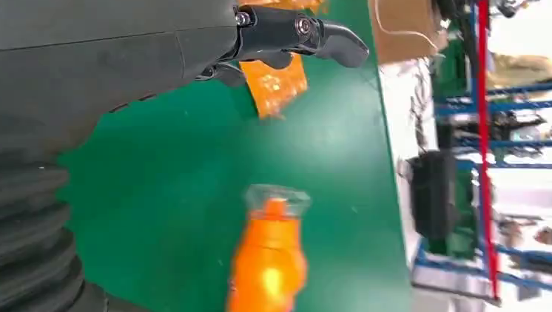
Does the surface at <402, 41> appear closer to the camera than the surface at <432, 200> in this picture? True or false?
True.
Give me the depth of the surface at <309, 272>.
19.5 inches.
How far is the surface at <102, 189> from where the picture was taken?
10.1 inches.
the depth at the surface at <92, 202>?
9.9 inches.
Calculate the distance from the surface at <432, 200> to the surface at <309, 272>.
24.1 inches.
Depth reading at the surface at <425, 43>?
26.3 inches.
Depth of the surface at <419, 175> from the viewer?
36.9 inches.
